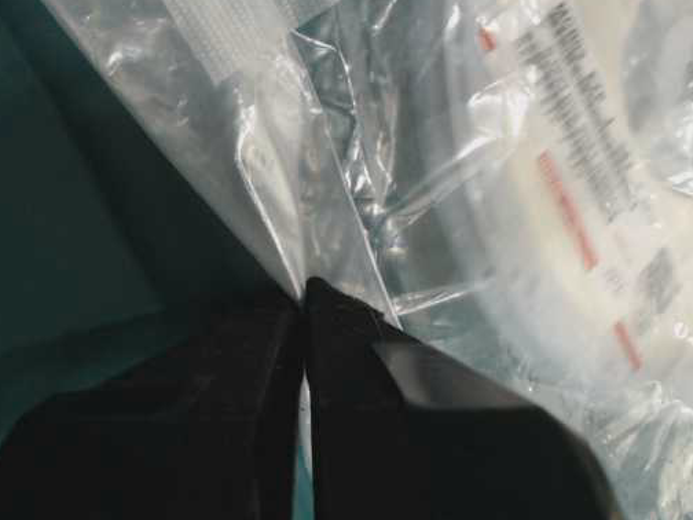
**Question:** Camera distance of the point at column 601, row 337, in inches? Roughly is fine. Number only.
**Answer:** 8

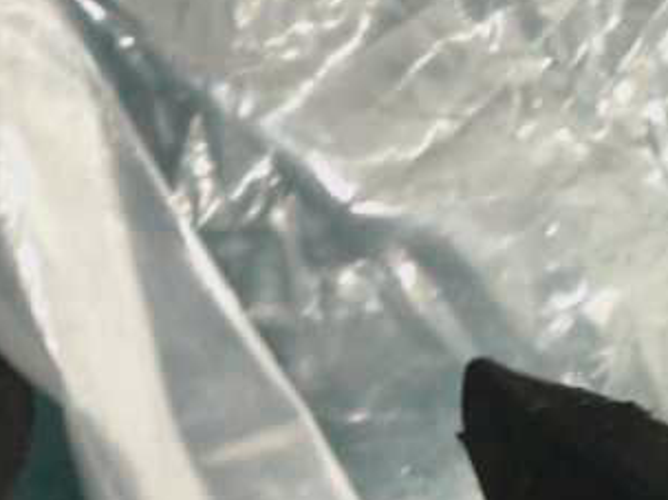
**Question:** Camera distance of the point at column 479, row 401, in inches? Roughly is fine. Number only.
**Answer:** 6

